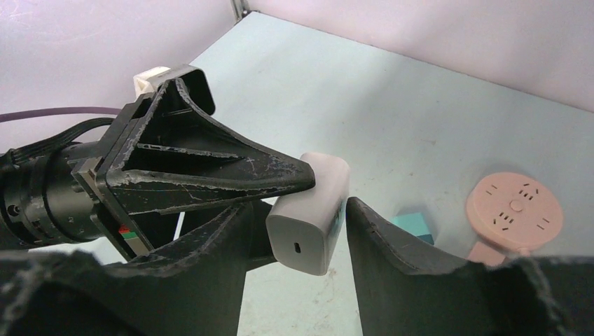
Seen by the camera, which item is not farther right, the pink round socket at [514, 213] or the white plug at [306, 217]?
the white plug
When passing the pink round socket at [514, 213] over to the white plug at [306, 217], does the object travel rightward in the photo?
no
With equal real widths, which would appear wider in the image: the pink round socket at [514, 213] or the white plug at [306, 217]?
the white plug
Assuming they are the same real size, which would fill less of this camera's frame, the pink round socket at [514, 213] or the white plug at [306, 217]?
the pink round socket
